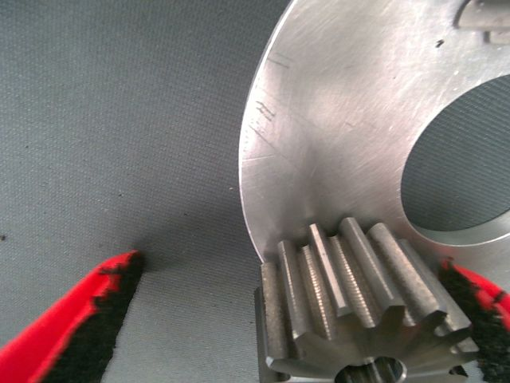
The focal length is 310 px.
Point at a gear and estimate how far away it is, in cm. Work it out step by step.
Pixel: (353, 309)
Edge pixels: (256, 300), (453, 300)
Apparent size = 453 - 256 = 197 px
Actual size ~ 4.4 cm
Depth = focal length * actual size / apparent size = 310 * 4.4 / 197 = 6.9 cm
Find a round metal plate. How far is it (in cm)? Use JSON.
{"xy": [355, 77], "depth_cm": 6.8}
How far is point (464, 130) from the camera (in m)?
0.080
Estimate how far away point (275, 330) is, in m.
0.068
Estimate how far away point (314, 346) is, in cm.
6.5
